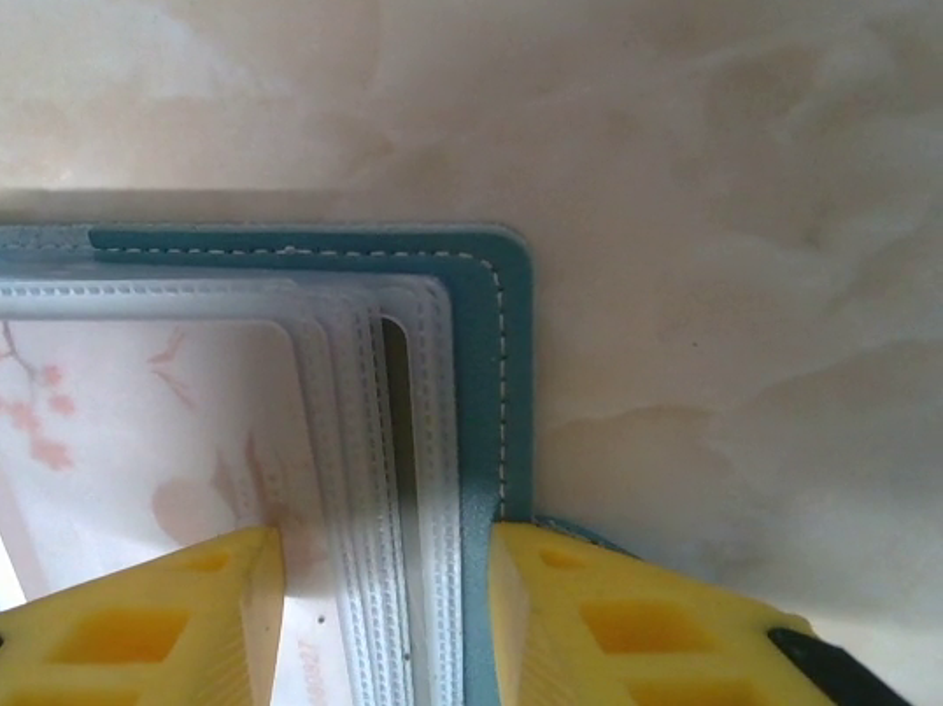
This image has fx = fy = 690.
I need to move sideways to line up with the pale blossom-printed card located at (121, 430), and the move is 0.036 m to the left.
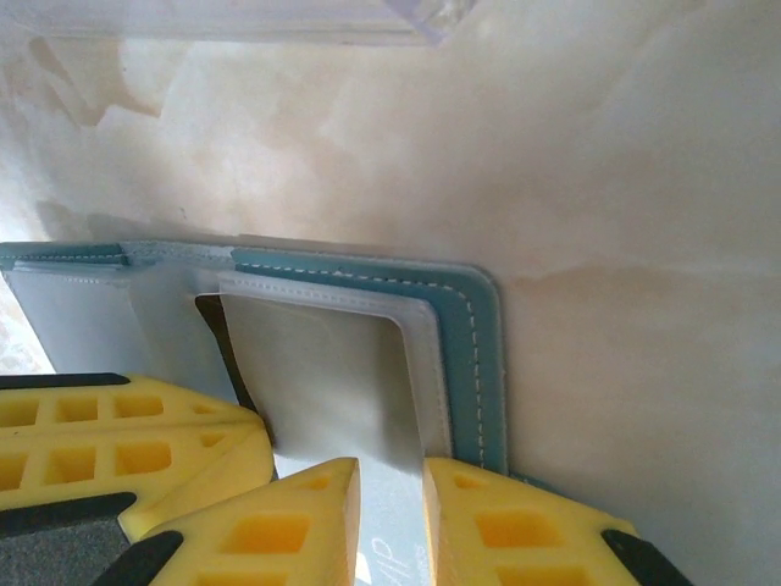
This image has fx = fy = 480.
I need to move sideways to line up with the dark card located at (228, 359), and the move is 0.040 m to the left.
